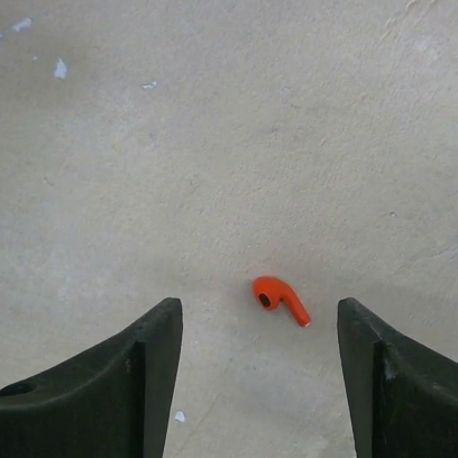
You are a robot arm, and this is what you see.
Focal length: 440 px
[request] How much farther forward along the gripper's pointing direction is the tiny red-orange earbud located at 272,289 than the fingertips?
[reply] 34 millimetres
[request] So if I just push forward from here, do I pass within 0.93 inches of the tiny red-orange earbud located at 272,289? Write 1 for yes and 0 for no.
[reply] 0
